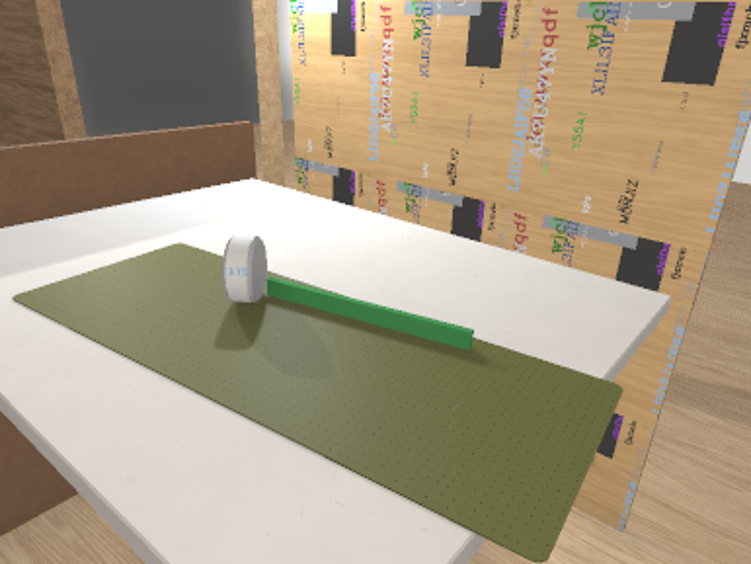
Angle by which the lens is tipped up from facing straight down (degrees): 66°
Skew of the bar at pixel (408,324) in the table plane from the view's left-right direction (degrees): 28°
